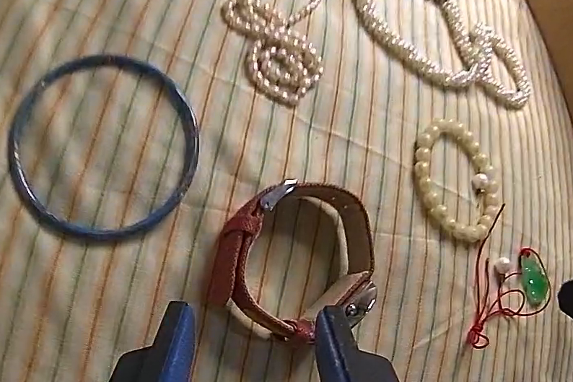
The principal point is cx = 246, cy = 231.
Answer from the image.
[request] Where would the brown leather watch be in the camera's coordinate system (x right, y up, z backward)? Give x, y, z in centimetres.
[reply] (3.9, -3.2, -15.9)
